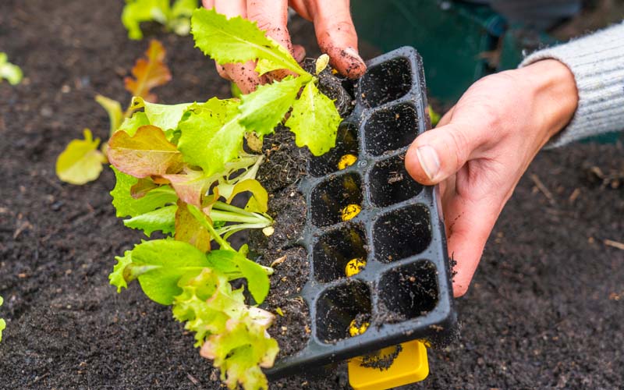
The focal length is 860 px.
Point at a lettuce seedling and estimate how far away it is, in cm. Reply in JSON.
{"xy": [271, 96], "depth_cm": 45.9}
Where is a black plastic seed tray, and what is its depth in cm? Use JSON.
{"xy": [377, 229], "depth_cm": 47.0}
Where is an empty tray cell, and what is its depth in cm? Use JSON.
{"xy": [408, 292], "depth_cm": 45.6}
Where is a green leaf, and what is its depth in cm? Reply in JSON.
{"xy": [238, 41], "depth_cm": 47.3}
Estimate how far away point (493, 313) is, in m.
0.582
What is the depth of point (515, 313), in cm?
58.5
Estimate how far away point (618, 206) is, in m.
0.675
